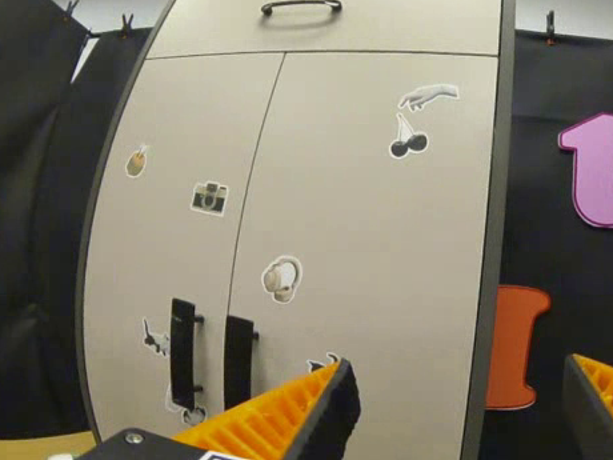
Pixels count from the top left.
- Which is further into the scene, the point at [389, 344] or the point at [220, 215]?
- The point at [220, 215]
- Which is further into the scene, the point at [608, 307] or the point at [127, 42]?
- The point at [127, 42]
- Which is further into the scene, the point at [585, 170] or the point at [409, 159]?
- The point at [585, 170]
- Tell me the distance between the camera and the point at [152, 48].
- 62.5 cm
